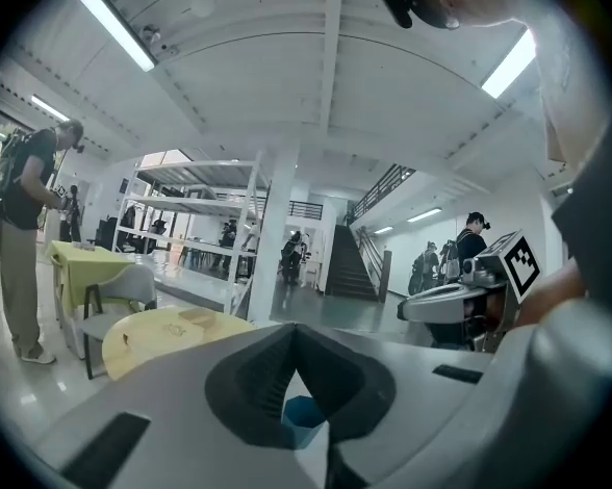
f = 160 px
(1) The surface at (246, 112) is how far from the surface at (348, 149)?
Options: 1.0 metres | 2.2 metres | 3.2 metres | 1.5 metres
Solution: 1.5 metres
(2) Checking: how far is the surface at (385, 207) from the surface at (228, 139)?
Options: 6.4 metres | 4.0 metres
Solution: 4.0 metres
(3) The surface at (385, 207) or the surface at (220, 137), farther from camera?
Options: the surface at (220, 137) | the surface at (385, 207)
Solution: the surface at (385, 207)
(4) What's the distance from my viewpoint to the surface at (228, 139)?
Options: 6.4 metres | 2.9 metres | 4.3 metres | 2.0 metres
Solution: 2.0 metres
